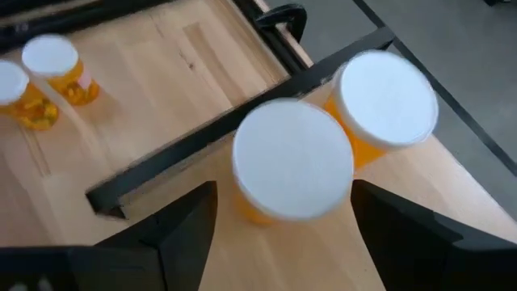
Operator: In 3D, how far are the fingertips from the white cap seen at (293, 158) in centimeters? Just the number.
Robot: 2.6
